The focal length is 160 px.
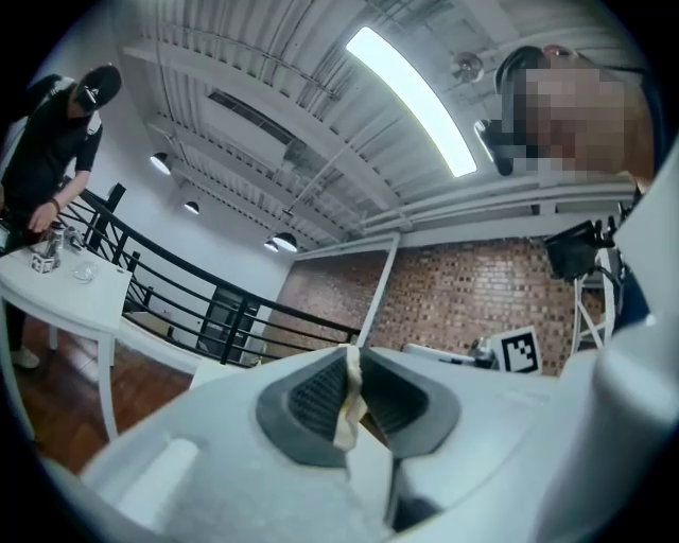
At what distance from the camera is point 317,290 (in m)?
3.606

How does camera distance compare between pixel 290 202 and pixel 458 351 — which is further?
pixel 290 202

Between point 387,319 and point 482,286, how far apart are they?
111.8 centimetres

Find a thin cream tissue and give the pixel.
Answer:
[347,403]

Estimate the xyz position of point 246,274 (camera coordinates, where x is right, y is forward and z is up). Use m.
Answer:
(-3.248, 4.794, -0.169)

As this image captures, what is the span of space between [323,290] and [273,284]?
2.741 metres

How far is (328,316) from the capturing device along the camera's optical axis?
2867mm

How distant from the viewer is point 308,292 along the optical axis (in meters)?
3.930

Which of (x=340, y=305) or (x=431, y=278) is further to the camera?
(x=340, y=305)

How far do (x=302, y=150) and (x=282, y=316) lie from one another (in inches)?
164.35

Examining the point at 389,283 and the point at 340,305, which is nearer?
the point at 389,283

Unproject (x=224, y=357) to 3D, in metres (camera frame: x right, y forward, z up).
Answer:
(-1.133, 1.177, -0.838)

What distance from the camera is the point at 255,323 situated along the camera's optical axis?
197.08 inches

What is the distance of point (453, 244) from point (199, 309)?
6327 millimetres

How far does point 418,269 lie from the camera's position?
1.888 metres

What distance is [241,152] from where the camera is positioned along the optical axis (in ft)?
7.131

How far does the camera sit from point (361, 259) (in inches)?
114.34

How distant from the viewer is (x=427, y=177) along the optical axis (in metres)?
1.654
